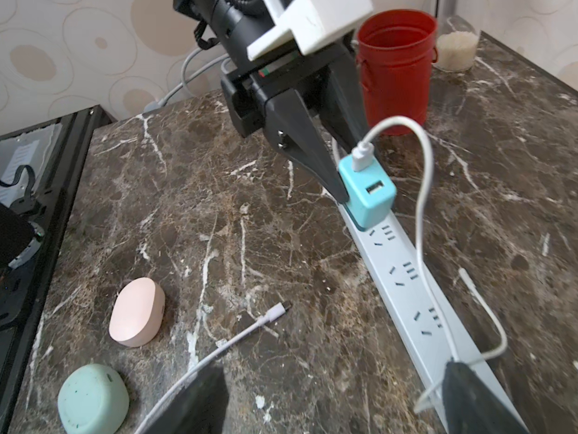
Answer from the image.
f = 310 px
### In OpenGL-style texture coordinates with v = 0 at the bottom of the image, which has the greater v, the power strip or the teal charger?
the teal charger

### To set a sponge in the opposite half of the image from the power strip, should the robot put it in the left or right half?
left

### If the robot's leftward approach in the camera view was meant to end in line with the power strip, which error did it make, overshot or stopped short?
overshot

